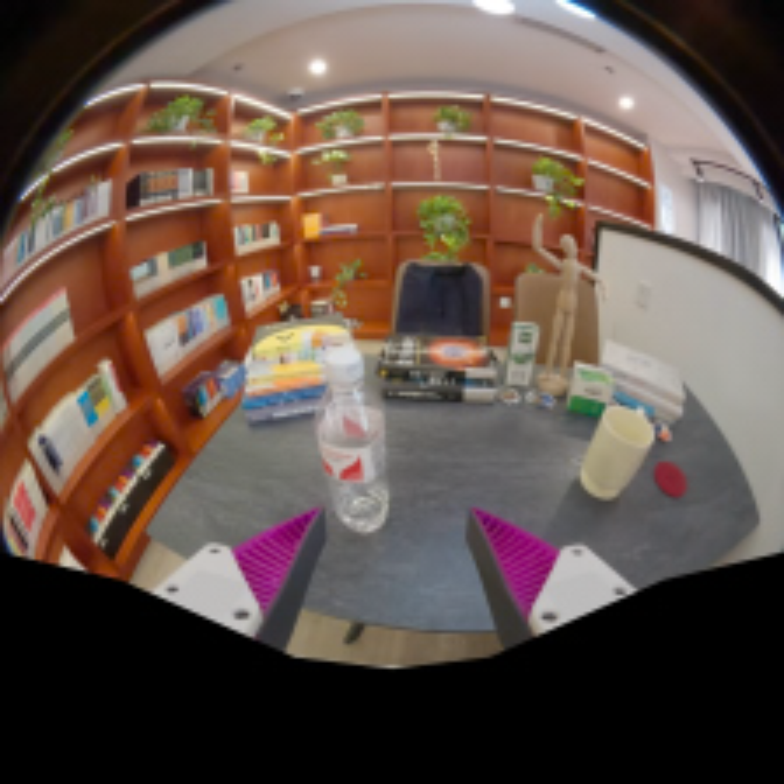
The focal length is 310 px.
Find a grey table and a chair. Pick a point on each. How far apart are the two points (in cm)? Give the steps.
Grey table: pixel (439, 526), depth ≈ 34.8 cm
Chair: pixel (442, 302), depth ≈ 114.9 cm
Difference across the image ≈ 52.8 cm
Depth difference = 114.9 − 34.8 = 80.1 cm
Total distance = √(difference across the image² + depth difference²) = √(52.8² + 80.1²) = 95.9 cm
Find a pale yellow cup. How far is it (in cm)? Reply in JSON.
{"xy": [617, 453], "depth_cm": 30.3}
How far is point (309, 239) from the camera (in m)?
2.387
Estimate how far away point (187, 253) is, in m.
1.385
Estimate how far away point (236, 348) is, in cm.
198.3
